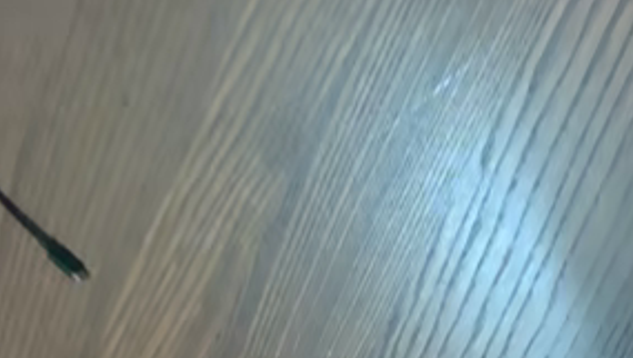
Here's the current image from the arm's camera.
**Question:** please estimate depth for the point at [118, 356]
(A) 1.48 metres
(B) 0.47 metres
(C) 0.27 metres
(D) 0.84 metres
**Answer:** (B)

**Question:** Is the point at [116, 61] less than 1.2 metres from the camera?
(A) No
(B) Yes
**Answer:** (B)

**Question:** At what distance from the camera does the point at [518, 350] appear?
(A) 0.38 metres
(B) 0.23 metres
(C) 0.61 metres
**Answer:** (A)

